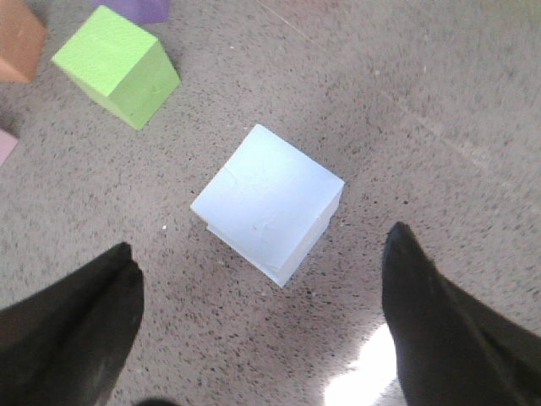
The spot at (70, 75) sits 0.329 metres from the camera.
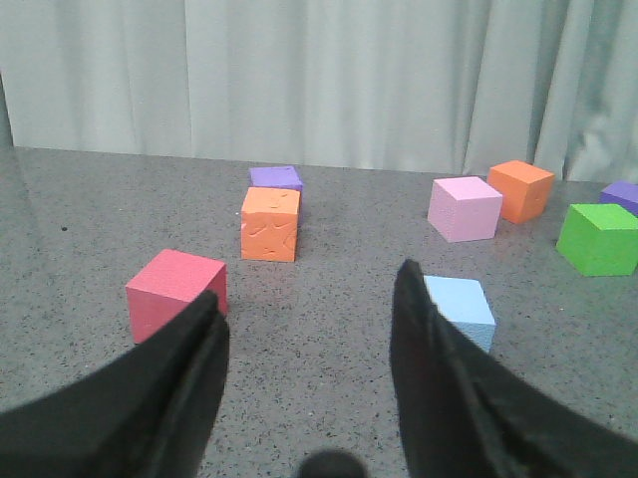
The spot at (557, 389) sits 0.403 metres from the camera.
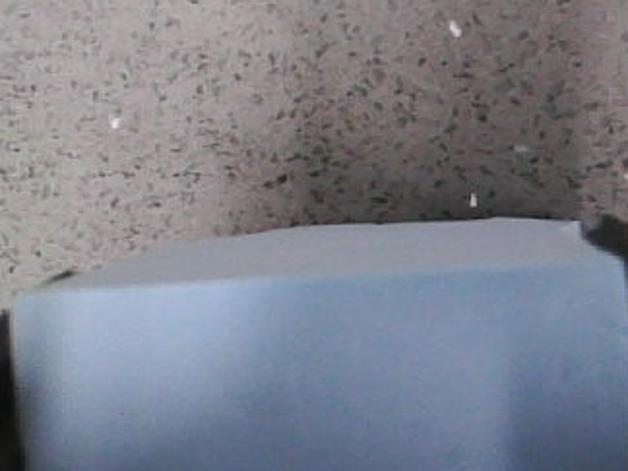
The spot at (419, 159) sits 0.215 metres from the camera.
